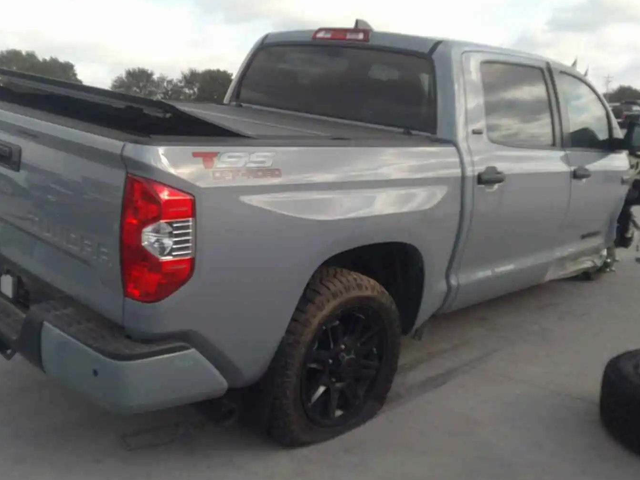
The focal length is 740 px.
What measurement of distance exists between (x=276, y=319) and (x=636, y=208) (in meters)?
9.47

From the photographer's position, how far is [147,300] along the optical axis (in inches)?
101

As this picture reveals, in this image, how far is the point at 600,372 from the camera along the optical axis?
4.51m

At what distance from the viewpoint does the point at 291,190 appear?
290cm

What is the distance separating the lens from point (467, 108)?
4.00 meters

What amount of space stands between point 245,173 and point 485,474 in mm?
1685

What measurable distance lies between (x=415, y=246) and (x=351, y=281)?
49 cm

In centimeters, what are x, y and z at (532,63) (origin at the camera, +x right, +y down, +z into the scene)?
(133, -111, 475)

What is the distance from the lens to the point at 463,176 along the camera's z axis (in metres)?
3.84

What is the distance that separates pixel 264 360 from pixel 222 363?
21 centimetres

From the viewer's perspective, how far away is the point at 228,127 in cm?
303

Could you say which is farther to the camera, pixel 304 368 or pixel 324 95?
pixel 324 95

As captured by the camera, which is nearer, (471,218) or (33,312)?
(33,312)

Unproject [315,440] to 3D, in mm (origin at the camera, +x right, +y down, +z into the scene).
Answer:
(-19, 905, 3366)

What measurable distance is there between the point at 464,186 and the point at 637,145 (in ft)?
7.36

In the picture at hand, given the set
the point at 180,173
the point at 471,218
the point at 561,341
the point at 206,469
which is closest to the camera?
the point at 180,173

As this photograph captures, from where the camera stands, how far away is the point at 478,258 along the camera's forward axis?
164 inches

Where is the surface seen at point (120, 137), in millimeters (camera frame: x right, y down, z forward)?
(-705, -363, 2585)

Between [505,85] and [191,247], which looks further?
[505,85]

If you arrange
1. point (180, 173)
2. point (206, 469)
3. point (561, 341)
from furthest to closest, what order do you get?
point (561, 341), point (206, 469), point (180, 173)

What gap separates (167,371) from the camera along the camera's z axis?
2637 mm

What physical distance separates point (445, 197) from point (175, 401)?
173cm

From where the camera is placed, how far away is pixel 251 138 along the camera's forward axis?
2851 millimetres
